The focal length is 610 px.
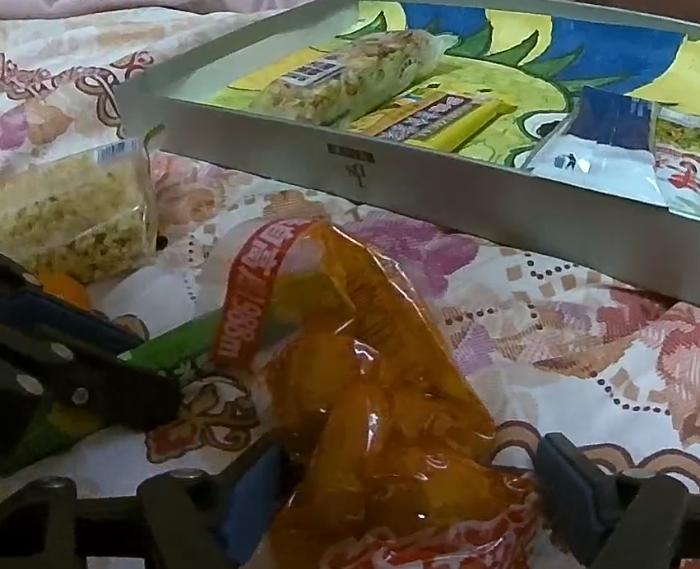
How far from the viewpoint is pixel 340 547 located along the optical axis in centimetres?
11.6

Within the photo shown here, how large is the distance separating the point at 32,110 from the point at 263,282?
0.895ft

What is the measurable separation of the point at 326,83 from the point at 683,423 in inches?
9.10

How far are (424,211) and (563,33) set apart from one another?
24.8 cm

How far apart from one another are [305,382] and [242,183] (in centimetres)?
16.0

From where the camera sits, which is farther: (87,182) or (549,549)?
(87,182)

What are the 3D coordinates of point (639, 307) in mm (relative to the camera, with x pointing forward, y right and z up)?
(191, 97, -7)

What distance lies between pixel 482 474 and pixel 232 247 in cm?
15.4

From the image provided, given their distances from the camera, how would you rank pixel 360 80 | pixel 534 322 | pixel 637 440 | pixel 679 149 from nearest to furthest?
1. pixel 637 440
2. pixel 534 322
3. pixel 679 149
4. pixel 360 80

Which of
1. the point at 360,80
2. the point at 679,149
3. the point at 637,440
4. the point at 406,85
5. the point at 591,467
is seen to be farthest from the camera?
the point at 406,85

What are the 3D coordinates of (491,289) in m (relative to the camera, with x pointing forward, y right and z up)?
(0.202, 0.047, -0.002)

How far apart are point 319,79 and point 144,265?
132 mm

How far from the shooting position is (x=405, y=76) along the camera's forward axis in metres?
0.35

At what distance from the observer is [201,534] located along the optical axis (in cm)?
7.5

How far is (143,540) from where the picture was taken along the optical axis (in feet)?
0.27

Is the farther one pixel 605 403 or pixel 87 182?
pixel 87 182

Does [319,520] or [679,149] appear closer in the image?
[319,520]

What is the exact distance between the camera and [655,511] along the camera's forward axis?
0.08 m

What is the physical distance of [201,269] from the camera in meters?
0.24

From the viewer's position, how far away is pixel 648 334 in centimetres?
17.8

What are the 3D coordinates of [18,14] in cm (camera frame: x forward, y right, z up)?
(60.7, -40.2, 32.0)

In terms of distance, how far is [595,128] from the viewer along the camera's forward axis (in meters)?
0.23

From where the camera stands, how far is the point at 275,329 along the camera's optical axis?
17.5cm
